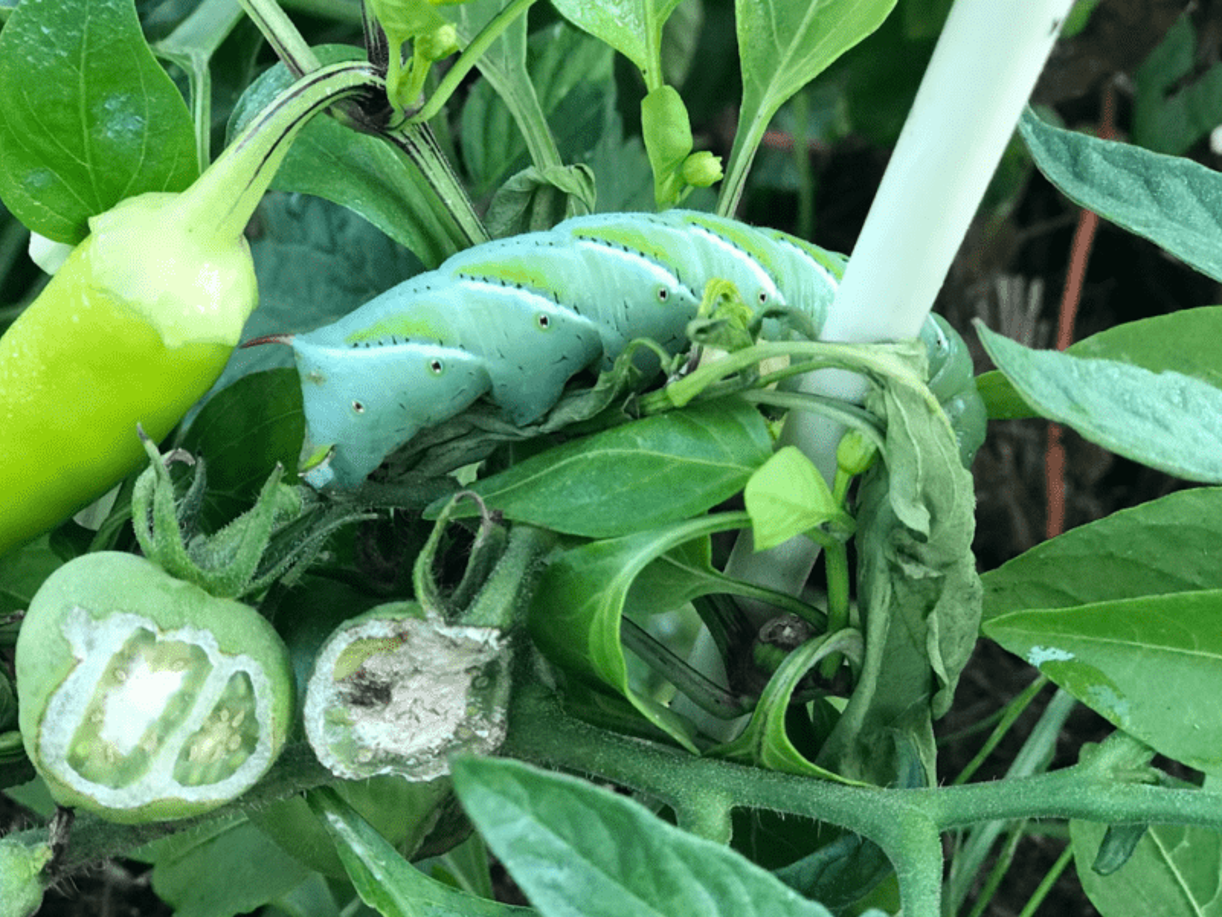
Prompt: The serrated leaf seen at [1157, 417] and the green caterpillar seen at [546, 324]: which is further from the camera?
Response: the green caterpillar

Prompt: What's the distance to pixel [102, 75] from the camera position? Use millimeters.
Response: 250 mm

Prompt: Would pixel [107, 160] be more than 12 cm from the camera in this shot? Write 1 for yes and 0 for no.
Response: 1

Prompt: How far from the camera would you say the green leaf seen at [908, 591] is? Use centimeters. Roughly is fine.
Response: 25 cm

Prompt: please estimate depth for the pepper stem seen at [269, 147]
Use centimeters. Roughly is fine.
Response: 24 cm

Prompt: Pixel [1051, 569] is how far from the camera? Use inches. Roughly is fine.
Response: 11 in

